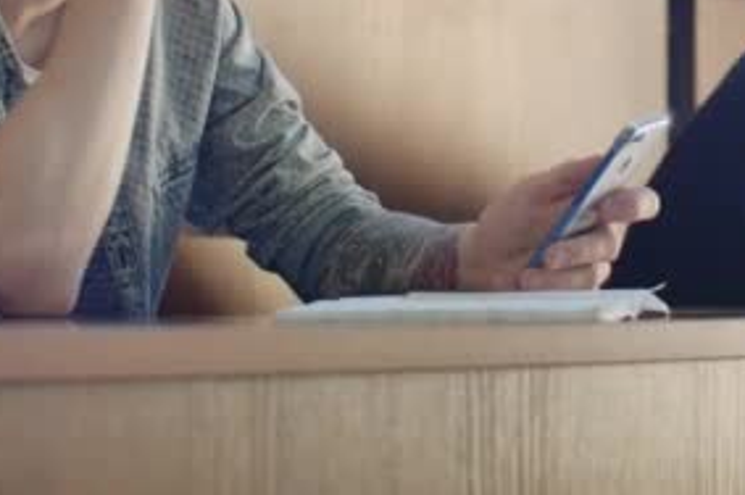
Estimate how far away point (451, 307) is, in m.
2.264
